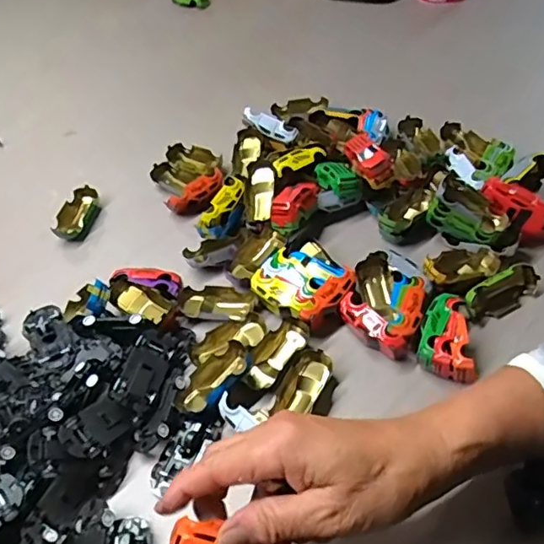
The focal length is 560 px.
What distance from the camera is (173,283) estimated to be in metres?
0.478

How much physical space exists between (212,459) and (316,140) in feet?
1.317

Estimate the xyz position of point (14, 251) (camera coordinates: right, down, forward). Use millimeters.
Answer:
(-257, -20, 560)

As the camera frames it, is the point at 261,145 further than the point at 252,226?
Yes

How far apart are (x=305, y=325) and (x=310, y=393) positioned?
0.176 feet

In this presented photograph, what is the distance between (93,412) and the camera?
0.394 meters

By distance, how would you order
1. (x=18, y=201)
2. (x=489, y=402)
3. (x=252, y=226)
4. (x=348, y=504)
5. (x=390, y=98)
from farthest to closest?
(x=390, y=98) > (x=18, y=201) > (x=252, y=226) > (x=489, y=402) > (x=348, y=504)

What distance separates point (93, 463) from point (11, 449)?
2.14 inches

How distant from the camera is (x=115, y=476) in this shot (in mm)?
392

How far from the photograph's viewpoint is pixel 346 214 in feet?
1.749

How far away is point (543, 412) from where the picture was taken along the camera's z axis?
0.999 ft

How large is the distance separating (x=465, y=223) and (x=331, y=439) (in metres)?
0.262

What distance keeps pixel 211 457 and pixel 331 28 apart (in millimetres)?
782

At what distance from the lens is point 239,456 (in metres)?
0.288

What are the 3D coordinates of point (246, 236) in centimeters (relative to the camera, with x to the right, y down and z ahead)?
(-2.4, -3.3, 52.5)

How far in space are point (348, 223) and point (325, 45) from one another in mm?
523

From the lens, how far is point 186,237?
1.764 ft

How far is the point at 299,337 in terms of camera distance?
452mm

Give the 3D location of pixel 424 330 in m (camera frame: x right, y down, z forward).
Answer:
(0.115, 0.044, 0.417)

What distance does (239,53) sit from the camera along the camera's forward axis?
69.7 cm

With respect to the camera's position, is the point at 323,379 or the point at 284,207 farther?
the point at 284,207

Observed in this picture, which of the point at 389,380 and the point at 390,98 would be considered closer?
the point at 389,380

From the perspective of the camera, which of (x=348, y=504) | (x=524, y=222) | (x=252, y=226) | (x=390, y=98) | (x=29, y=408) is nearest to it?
(x=348, y=504)
